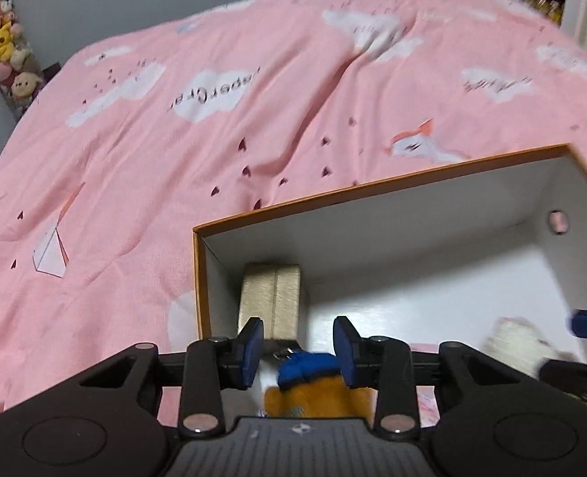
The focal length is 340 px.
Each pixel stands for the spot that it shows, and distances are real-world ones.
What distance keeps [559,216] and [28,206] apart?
0.634 meters

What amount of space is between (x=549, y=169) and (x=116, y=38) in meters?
1.188

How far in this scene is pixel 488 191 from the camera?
0.228 m

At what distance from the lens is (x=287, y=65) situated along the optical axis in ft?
1.507

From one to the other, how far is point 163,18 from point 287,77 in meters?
1.561

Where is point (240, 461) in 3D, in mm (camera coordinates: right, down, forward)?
(-9, 38, 48)

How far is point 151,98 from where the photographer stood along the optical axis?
482 mm

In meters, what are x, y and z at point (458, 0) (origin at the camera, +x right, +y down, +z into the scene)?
(0.563, -0.827, 0.838)

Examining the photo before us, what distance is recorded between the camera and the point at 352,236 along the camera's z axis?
248mm

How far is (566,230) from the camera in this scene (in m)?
0.224

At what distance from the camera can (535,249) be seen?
27.3 cm

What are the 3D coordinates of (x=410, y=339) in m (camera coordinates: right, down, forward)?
(0.096, 0.084, 0.257)

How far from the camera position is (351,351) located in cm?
10.9

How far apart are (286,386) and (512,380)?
0.173 metres

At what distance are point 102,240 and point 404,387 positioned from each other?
1.072 feet

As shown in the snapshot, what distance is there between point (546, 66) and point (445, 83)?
34.3cm

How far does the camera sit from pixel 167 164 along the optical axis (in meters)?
0.378

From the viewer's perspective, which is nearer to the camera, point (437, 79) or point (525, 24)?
point (437, 79)

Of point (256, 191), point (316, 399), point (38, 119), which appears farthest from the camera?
point (38, 119)

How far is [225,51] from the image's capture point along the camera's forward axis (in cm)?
49.8

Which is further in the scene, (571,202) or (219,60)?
(219,60)

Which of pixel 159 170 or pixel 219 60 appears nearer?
pixel 159 170

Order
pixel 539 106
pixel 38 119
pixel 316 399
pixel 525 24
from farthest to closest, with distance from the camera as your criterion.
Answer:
pixel 525 24, pixel 38 119, pixel 539 106, pixel 316 399
